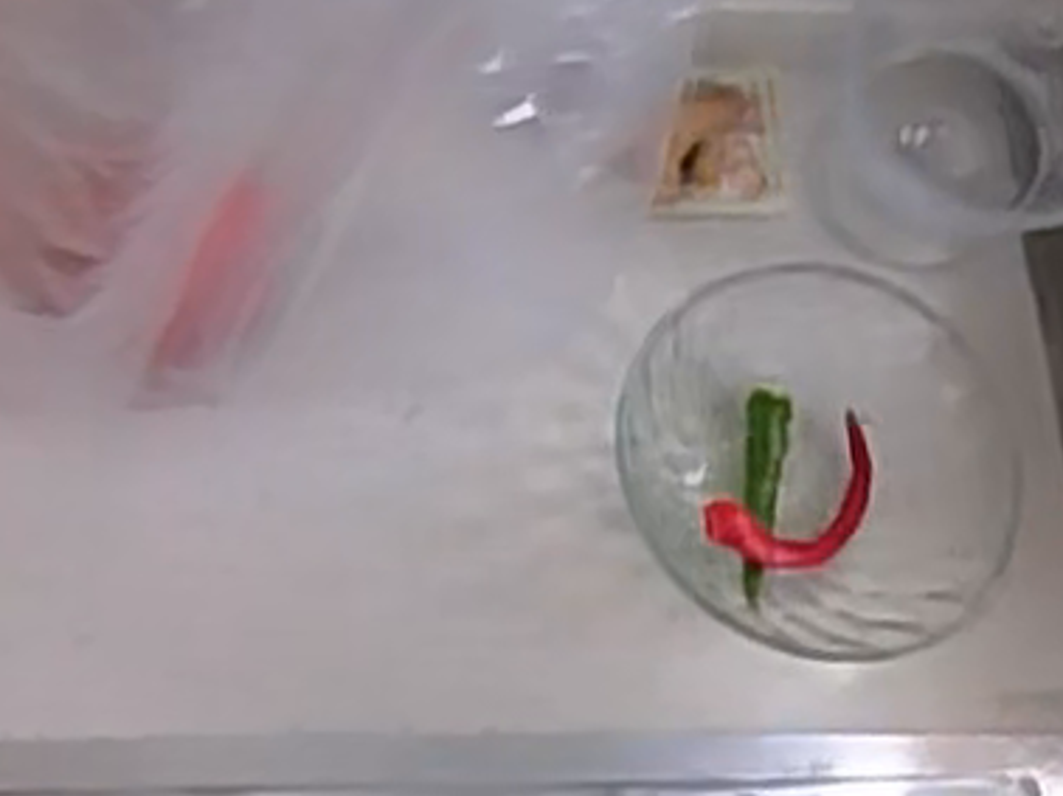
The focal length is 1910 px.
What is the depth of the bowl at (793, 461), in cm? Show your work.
Opposite edges: (614, 461), (1021, 461)
Actual span ≈ 12.6 cm
Apparent span = 1021 − 614 = 407 px
Distance = focal length × actual span ÷ apparent span = 1910 × 12.6 ÷ 407 = 59.1 cm
